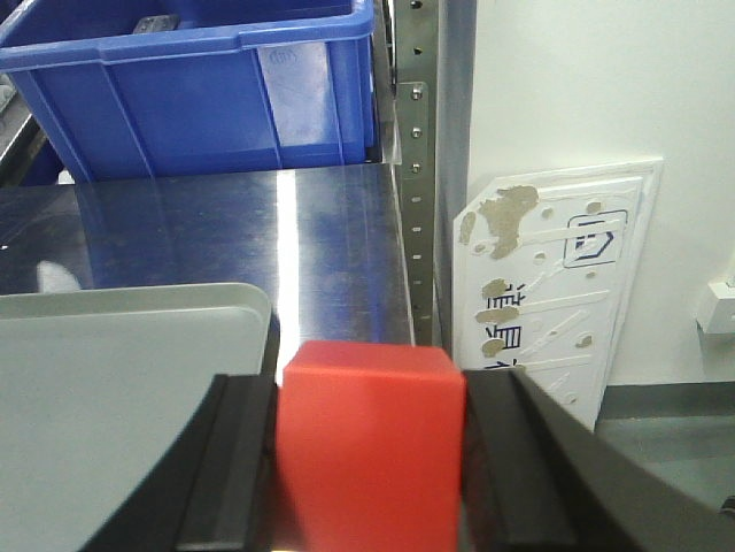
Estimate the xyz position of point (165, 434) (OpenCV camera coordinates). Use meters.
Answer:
(-0.125, 0.110, 0.353)

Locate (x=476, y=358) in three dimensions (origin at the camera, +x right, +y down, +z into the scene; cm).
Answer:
(19.3, 18.1, 101.8)

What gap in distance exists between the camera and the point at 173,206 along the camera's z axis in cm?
57.2

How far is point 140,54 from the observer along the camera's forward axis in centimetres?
54.0

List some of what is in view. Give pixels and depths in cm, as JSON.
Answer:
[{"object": "grey tray", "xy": [115, 380], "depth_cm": 38.8}, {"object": "red block", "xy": [370, 443], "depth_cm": 9.5}, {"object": "white wall panel", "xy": [551, 288], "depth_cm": 94.2}]

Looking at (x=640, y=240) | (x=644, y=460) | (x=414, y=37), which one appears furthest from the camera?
(x=644, y=460)

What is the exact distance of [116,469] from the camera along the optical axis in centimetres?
33.6

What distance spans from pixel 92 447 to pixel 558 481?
0.341 m

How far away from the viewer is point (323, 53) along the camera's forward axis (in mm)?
567

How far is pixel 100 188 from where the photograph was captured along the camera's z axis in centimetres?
62.0

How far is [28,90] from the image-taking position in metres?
0.561

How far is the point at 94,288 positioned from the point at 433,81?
47.1 cm

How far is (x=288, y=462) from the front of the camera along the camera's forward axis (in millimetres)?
94

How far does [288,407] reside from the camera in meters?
0.094

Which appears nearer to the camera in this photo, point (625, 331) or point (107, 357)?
point (107, 357)

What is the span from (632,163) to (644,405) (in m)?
0.601

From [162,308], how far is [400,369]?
1.251 ft

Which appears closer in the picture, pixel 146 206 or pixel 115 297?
pixel 115 297
